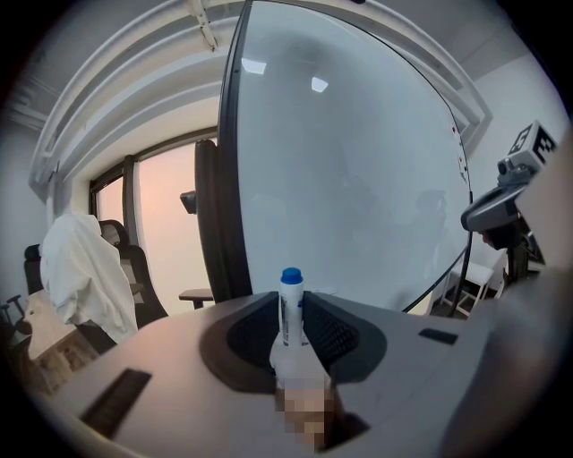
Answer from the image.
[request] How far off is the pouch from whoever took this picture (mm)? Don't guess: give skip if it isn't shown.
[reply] skip
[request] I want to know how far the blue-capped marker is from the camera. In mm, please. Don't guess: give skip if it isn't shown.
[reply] Approximately 96 millimetres.
